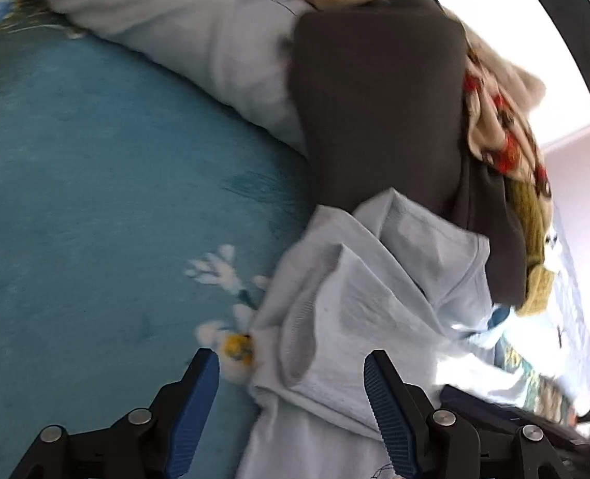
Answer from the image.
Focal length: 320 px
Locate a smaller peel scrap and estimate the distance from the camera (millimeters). I can't find the smaller peel scrap in this picture.
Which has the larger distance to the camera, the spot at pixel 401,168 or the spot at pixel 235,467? That would be the spot at pixel 401,168.
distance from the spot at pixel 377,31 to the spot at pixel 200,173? roughly 156 millimetres
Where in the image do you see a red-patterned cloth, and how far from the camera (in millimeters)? 501,124, 237 millimetres
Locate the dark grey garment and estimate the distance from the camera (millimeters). 382,109, 198 millimetres
